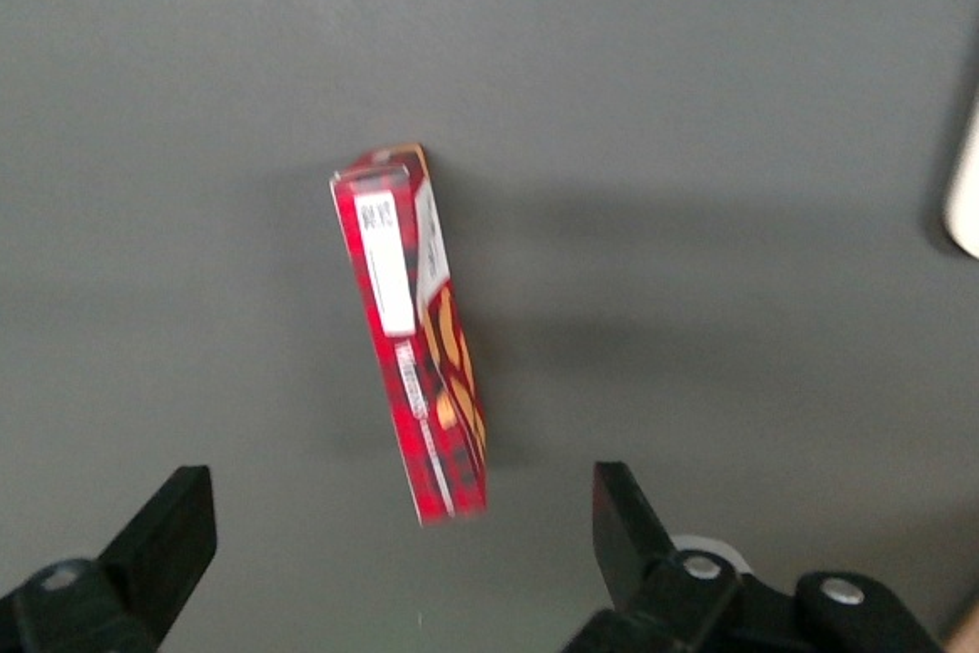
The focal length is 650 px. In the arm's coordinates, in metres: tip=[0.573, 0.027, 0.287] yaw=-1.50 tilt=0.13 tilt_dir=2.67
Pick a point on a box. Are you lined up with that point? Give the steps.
Box: at (383, 195)
Going straight down, the gripper lands at: (453, 222)
Offset right in the image ~ -0.032 m
Offset up in the image ~ 0.035 m
Image right, in the arm's axes = (cos(yaw), sin(yaw)) = (cos(-1.50), sin(-1.50)) = (0.071, -0.997)
Image up, in the arm's axes = (-sin(yaw), cos(yaw)) = (0.997, 0.071)
Move = offset right * image right + offset up * image up = -0.032 * (0.071, -0.997) + 0.035 * (0.997, 0.071) = (0.033, 0.034) m
New position = tip + move = (0.573, 0.027) + (0.033, 0.034) = (0.606, 0.061) m
Distance to move = sqrt(0.033**2 + 0.034**2) = 0.047 m
Lined up (within 0.02 m)? 0.047 >= 0.02, so no
